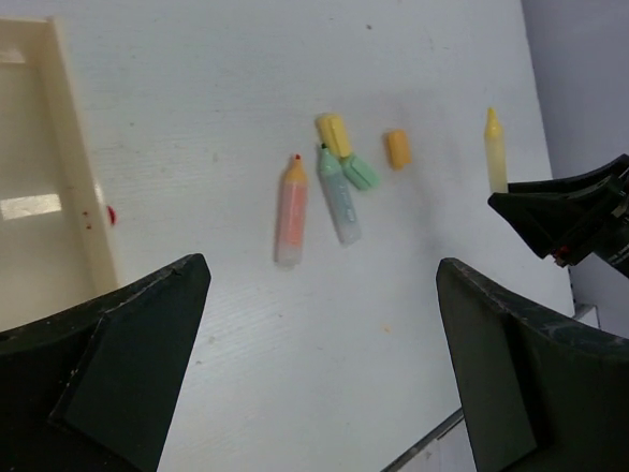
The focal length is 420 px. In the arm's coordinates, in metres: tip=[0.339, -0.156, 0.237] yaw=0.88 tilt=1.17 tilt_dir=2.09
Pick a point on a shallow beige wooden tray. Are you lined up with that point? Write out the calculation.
Shallow beige wooden tray: pixel (56, 251)
Going straight down, the gripper lands at: (147, 275)
Gap right in the picture ≈ -0.060 m
Gap up in the picture ≈ 0.015 m
Picture right, in the arm's axes = (cos(yaw), sin(yaw)) = (cos(0.88), sin(0.88)) = (0.637, 0.771)
Picture up, in the arm's axes = (-sin(yaw), cos(yaw)) = (-0.771, 0.637)
Move = gap right · picture right + gap up · picture up = -0.060 · (0.637, 0.771) + 0.015 · (-0.771, 0.637) = (-0.050, -0.037) m
Target = tip + move = (0.339, -0.156) + (-0.050, -0.037) = (0.289, -0.193) m
Distance to move = √((-0.050)² + (-0.037)²) = 0.062 m
Lined up (within 0.02 m)? 0.062 ≥ 0.02, so no
